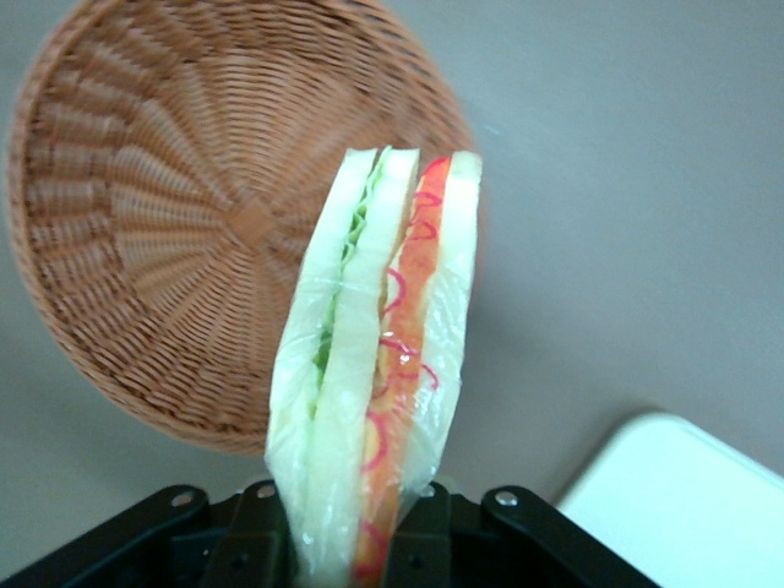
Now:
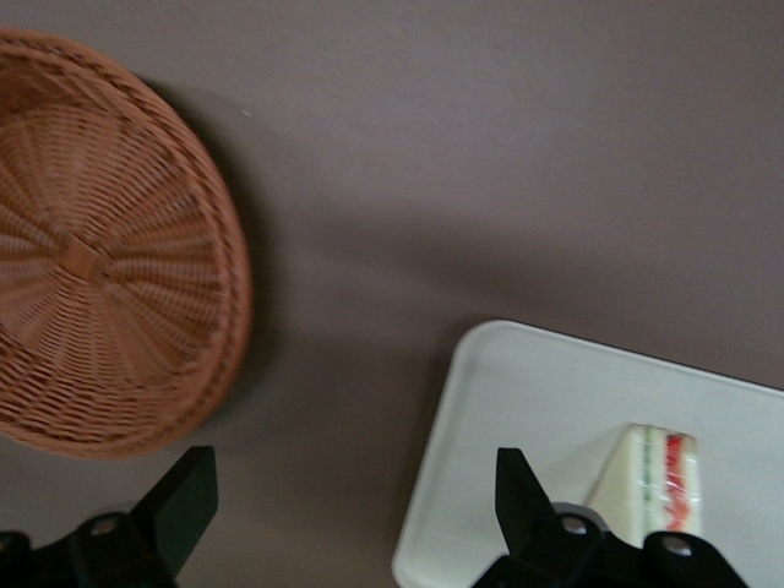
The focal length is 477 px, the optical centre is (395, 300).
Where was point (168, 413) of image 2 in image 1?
hidden
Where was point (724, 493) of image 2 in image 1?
out of view
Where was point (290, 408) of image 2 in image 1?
hidden
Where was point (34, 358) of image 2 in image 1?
[145, 309]
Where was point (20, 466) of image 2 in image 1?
[69, 417]
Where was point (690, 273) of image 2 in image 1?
out of view
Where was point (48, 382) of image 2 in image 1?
[152, 340]
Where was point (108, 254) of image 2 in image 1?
[290, 227]
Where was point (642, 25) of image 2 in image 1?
out of view
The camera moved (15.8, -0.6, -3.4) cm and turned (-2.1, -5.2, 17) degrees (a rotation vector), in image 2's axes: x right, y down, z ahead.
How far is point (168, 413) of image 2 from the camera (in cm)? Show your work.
Same point in image 1: hidden, so can't triangulate
Depth ≈ 35.0 cm
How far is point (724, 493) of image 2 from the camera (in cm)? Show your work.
Same point in image 1: out of view, so can't triangulate
Depth ≈ 36.2 cm
